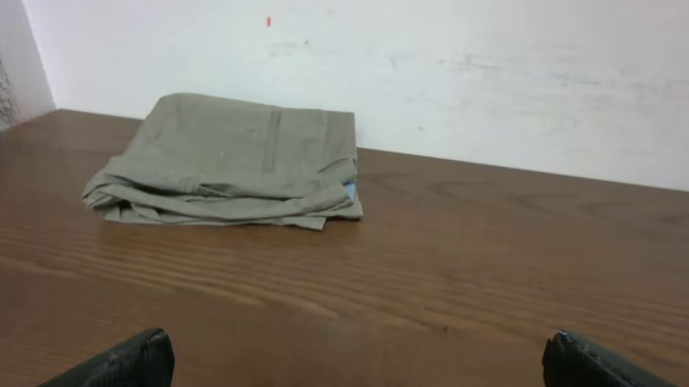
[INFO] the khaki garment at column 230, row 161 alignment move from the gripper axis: Left 160 millimetres, down 84 millimetres.
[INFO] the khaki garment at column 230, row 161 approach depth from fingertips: 388 millimetres.
